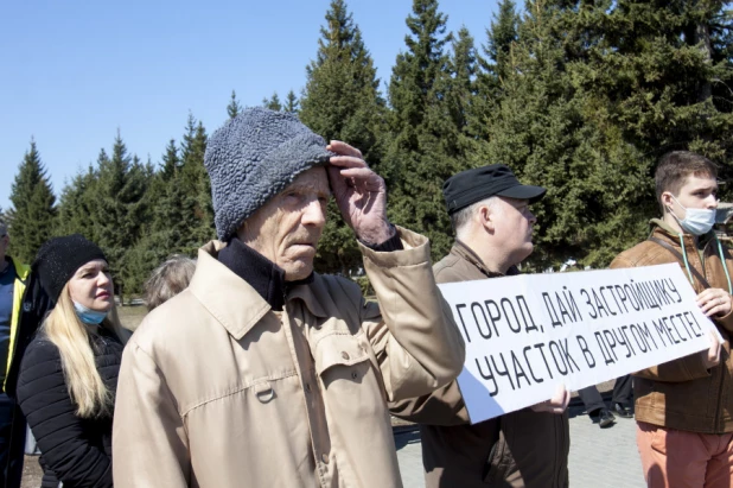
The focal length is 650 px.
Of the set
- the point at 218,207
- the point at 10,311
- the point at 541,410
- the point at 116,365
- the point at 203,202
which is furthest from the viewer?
the point at 203,202

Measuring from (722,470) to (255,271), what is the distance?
2891mm

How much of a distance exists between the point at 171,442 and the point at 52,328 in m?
1.88

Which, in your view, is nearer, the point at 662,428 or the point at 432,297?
the point at 432,297

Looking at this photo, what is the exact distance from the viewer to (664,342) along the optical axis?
10.5 ft

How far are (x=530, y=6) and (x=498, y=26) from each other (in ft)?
15.8

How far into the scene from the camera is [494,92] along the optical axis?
31.7 meters

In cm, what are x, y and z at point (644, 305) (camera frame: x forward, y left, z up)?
(329, -140, -31)

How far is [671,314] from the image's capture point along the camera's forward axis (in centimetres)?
337

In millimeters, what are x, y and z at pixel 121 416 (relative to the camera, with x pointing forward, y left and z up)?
(1562, 585, -411)

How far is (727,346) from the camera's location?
140 inches

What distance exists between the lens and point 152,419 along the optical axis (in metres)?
1.52

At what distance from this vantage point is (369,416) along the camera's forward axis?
1.70 metres

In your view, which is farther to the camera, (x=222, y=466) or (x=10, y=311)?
(x=10, y=311)

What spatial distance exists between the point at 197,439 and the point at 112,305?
6.85ft

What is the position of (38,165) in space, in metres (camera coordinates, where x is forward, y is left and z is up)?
(53.69, 26.93, 6.43)

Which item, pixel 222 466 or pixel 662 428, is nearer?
pixel 222 466

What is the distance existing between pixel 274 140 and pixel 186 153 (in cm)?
4397

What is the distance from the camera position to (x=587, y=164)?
67.7ft

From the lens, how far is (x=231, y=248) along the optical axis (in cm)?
181

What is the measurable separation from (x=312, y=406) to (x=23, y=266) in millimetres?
3280

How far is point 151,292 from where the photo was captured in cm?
413

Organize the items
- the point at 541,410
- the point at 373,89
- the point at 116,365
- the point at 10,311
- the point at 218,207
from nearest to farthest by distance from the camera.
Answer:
the point at 218,207, the point at 541,410, the point at 116,365, the point at 10,311, the point at 373,89
